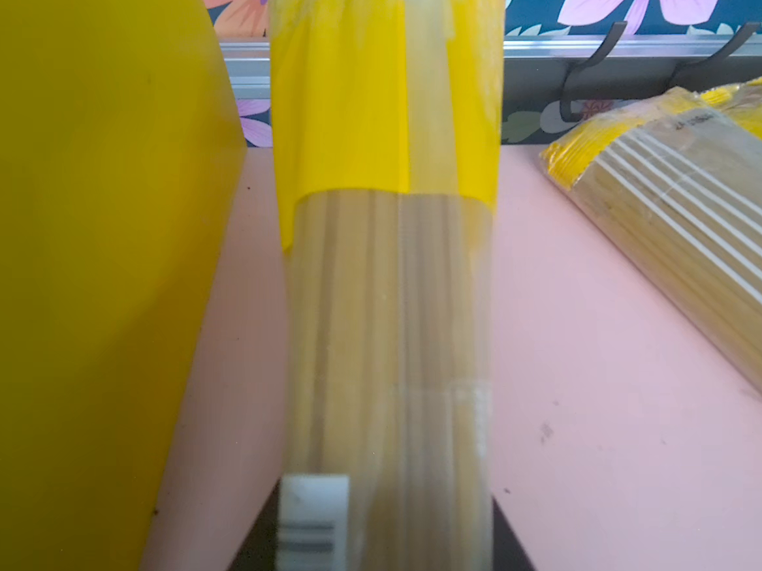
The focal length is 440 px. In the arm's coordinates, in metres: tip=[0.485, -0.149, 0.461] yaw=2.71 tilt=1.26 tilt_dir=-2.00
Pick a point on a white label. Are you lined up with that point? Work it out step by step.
White label: pixel (311, 564)
Where the gripper would land if lowered vertically: (378, 532)
Offset right in the picture ~ -0.009 m
Offset up in the picture ~ -0.019 m
Picture right, in the arm's axes = (cos(yaw), sin(yaw)) = (cos(2.71), sin(2.71)) = (-0.908, 0.418)
Picture up, in the arm's axes = (-sin(yaw), cos(yaw)) = (-0.418, -0.908)
Move = offset right * picture right + offset up * picture up = -0.009 * (-0.908, 0.418) + (-0.019) * (-0.418, -0.908) = (0.016, 0.013) m
Goal = tip + move = (0.485, -0.149) + (0.016, 0.013) = (0.501, -0.136) m
Distance to move = sqrt(0.016**2 + 0.013**2) = 0.021 m
Lined up (within 0.02 m)? 0.021 >= 0.02, so no
